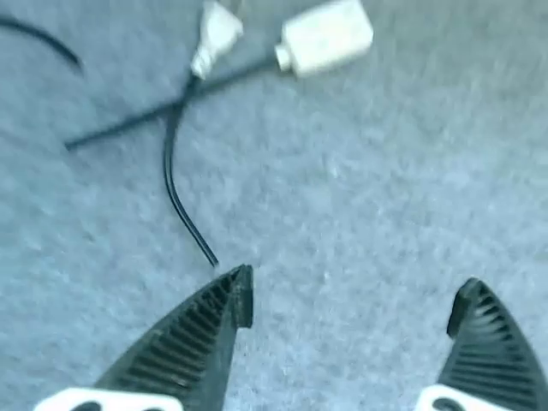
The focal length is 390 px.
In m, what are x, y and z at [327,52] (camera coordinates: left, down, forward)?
(-0.027, -0.094, 0.237)

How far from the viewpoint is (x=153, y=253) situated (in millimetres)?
228

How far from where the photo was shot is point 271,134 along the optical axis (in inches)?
9.46

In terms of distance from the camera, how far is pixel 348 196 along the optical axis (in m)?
0.24

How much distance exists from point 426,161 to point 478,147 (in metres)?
0.04

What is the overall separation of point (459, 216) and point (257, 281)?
0.14 m

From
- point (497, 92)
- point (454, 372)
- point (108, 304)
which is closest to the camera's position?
point (454, 372)

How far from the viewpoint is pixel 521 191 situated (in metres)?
0.25

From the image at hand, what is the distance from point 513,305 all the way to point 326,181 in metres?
0.14

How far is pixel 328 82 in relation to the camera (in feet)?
0.81

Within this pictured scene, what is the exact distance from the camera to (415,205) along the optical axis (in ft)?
0.81

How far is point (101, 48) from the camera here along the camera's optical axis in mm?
234

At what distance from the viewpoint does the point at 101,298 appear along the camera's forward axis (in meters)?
0.22

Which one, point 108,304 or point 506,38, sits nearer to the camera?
point 108,304

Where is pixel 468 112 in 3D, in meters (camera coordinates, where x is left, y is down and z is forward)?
(-0.122, -0.061, 0.254)

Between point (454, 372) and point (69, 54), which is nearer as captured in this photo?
point (454, 372)

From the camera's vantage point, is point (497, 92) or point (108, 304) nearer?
point (108, 304)

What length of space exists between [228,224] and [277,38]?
4.79 inches

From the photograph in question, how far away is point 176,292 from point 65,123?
0.12 m

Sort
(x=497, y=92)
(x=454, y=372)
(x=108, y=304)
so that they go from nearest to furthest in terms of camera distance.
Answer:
1. (x=454, y=372)
2. (x=108, y=304)
3. (x=497, y=92)

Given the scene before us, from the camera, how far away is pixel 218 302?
4.19 inches

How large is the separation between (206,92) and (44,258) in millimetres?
135

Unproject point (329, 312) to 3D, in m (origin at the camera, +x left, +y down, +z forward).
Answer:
(-0.029, 0.066, 0.237)
